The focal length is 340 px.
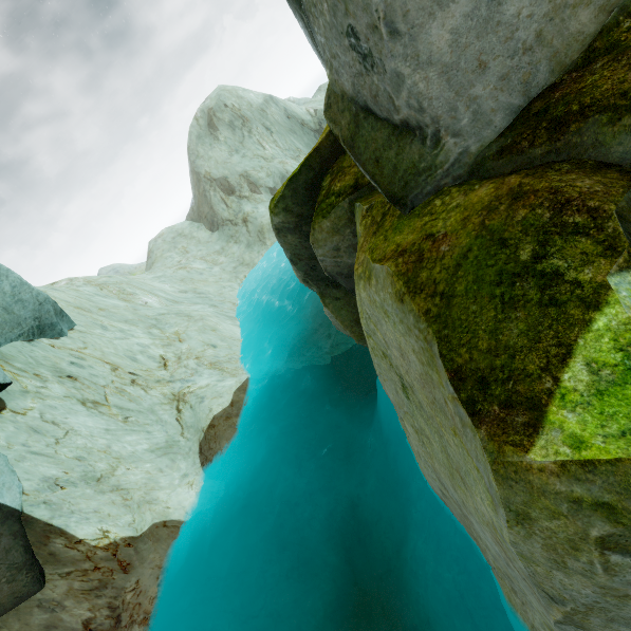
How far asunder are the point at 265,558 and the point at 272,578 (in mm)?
659

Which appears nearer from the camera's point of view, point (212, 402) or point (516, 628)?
point (516, 628)

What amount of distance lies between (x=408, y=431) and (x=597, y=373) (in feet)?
14.9

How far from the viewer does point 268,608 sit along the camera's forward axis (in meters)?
11.2

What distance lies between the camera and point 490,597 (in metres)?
7.50

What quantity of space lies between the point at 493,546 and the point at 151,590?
41.3ft

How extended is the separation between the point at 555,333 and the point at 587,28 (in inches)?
105

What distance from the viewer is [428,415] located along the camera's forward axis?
4368mm

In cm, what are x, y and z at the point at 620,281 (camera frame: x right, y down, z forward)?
(211, -23, 232)

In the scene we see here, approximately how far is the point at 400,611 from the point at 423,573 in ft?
7.40

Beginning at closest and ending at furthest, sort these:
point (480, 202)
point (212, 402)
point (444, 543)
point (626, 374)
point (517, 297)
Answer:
1. point (626, 374)
2. point (517, 297)
3. point (480, 202)
4. point (444, 543)
5. point (212, 402)

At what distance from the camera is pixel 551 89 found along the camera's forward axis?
313 cm

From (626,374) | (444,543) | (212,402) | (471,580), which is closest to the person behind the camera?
(626,374)

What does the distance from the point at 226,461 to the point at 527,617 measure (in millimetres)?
11790

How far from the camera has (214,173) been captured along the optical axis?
35.7m

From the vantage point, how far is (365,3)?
3091 mm

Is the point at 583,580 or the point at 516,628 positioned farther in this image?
the point at 516,628

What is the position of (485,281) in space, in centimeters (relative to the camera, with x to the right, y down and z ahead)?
(147, -29, 292)

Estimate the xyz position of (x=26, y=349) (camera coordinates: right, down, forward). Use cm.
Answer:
(-1246, 147, 1468)

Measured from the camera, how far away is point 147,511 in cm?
1317

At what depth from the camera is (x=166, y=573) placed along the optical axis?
1202 centimetres

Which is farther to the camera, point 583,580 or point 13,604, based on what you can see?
point 13,604

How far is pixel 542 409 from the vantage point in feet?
7.96
